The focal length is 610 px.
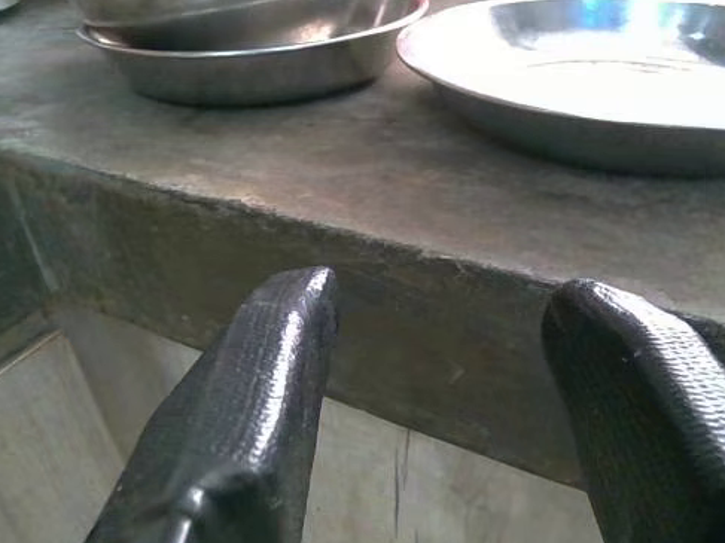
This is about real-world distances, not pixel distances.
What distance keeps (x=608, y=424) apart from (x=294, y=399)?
39mm

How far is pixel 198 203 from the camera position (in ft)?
0.68

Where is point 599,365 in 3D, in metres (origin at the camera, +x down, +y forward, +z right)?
(0.012, 0.079, 0.031)

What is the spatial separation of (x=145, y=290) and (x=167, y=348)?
0.132 feet

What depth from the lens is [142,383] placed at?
313mm

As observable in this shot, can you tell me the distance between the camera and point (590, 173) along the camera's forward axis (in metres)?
0.20

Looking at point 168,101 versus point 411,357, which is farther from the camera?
point 168,101

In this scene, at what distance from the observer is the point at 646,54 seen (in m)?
0.29

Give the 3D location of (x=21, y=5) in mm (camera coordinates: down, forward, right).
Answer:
(-220, 505, -280)

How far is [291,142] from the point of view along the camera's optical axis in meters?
0.24

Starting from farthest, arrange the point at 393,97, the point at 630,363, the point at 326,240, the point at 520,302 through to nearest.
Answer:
the point at 393,97, the point at 326,240, the point at 520,302, the point at 630,363

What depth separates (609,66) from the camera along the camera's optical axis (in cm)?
28.9

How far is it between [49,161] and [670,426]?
24.0 centimetres

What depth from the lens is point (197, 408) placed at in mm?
64

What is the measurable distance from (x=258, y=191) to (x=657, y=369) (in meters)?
0.16

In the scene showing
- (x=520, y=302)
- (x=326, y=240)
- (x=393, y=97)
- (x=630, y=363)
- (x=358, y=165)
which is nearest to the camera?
(x=630, y=363)

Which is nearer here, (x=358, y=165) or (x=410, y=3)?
(x=358, y=165)

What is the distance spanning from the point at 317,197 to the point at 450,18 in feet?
0.46

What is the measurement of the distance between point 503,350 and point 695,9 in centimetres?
23.0

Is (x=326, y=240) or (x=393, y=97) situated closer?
(x=326, y=240)

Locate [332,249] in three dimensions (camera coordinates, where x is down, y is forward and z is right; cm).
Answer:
(-0.7, 18.5, -0.9)

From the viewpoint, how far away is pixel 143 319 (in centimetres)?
26.5

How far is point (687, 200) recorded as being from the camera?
18.2 centimetres
